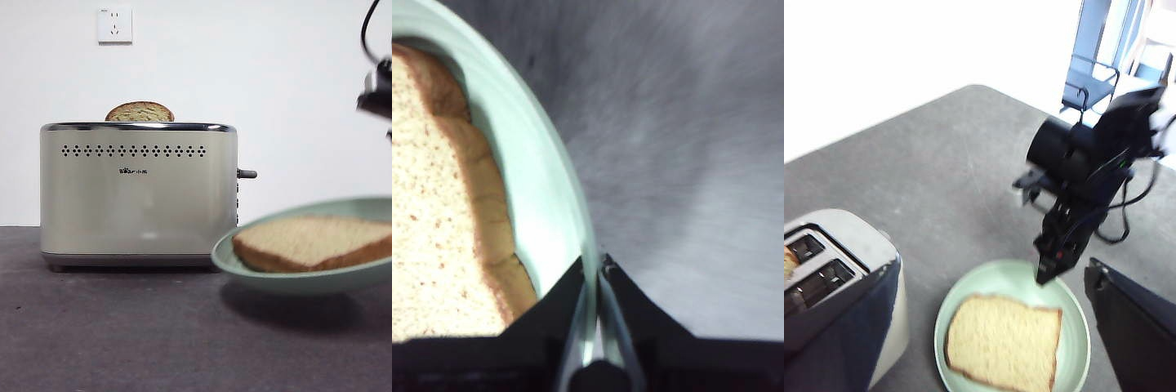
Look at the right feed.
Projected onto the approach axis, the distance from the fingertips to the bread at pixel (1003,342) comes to 0.292 metres.
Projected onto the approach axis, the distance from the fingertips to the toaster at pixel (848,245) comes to 0.260 metres.
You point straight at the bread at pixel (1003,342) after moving 0.016 metres right and 0.293 metres down.
